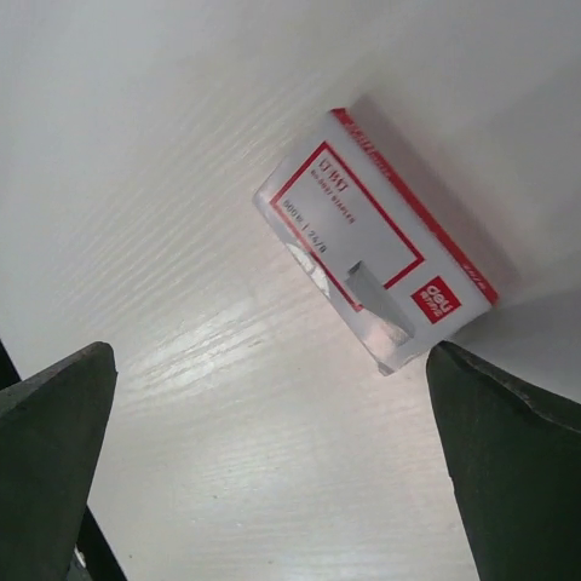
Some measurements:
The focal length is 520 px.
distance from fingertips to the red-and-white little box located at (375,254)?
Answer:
4.0 cm
